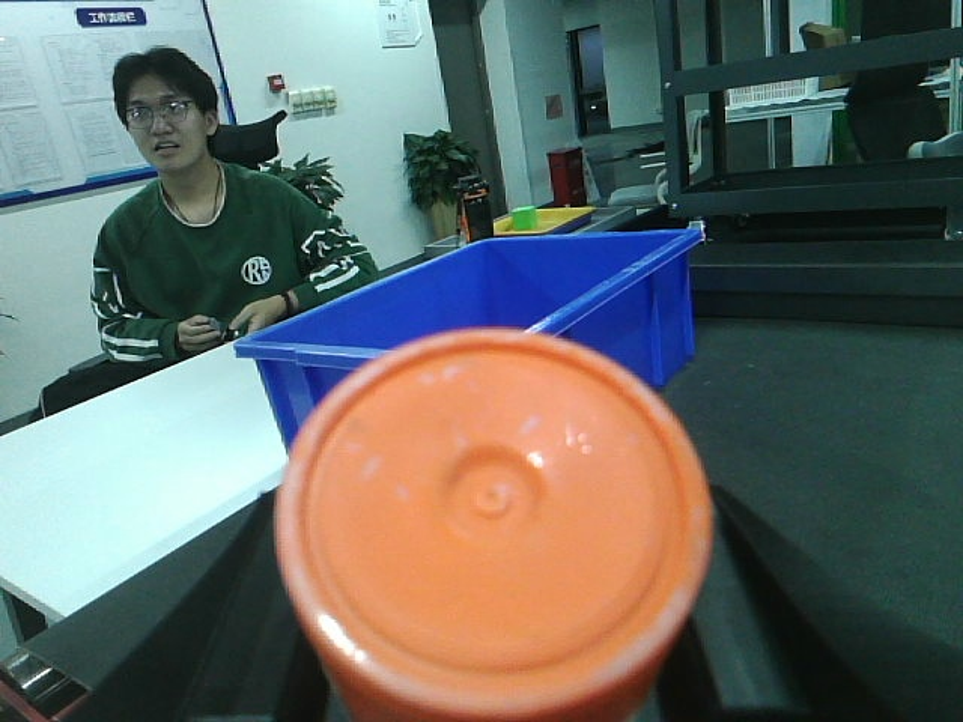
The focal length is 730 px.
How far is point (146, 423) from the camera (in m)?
1.183
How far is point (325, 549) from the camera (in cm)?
8.7
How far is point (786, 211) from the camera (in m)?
1.576
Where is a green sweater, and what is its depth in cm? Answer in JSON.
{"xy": [161, 271], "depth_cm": 163.5}
